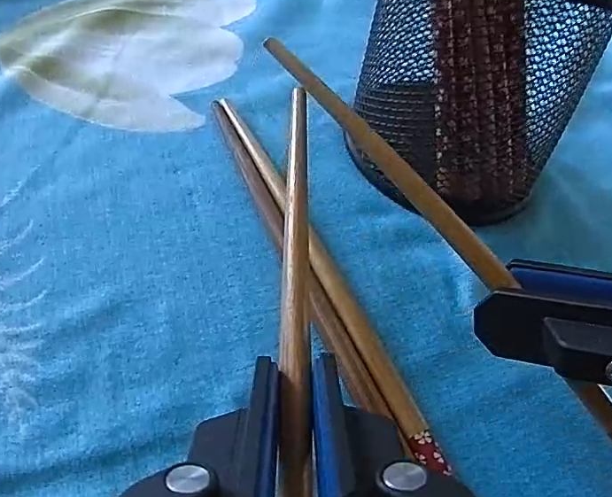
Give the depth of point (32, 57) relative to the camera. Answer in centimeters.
I'd say 21.9 centimeters.
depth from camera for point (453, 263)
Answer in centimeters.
Estimated at 18.2 centimeters.
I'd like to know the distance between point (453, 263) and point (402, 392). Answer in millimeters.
56 millimeters or so.
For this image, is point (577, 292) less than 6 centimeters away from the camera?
no
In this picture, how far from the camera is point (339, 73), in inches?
Approximately 9.6 inches.
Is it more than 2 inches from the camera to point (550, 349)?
yes
